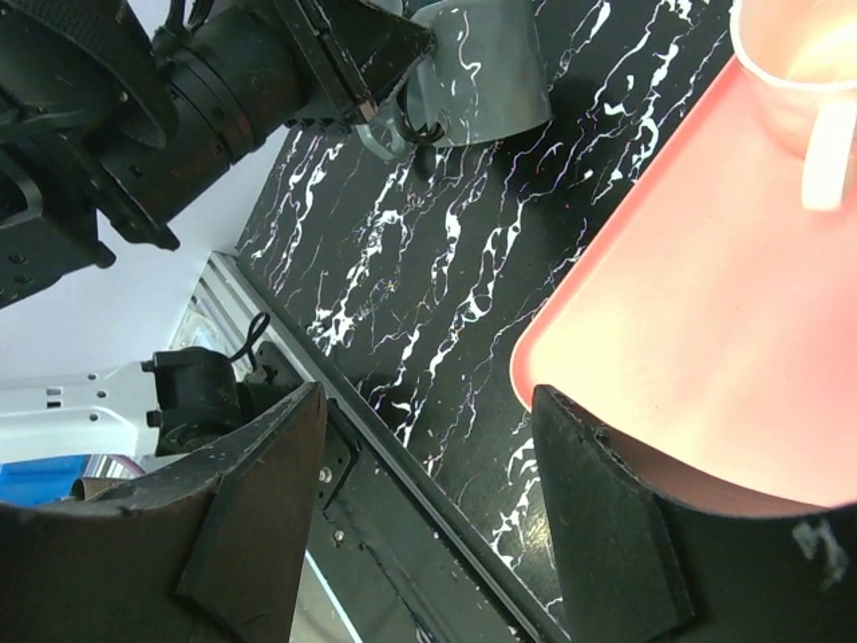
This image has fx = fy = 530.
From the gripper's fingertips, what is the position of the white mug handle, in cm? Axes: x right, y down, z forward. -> (16.3, -8.1, 6.2)
